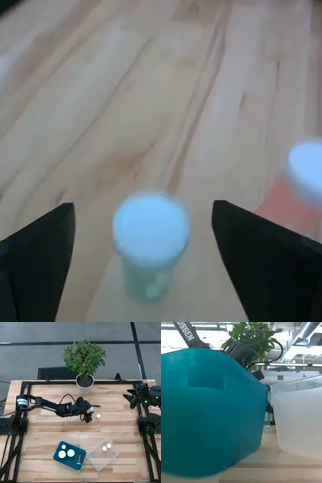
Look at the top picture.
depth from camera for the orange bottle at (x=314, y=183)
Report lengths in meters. Approximately 0.113 m
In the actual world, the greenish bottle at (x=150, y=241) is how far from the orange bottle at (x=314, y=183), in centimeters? Approximately 6.4 cm
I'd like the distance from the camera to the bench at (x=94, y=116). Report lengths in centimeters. Approximately 21.5 cm
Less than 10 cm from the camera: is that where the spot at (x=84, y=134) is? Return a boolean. False
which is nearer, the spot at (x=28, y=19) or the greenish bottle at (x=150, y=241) The greenish bottle at (x=150, y=241)
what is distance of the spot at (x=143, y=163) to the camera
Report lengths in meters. Approximately 0.191 m
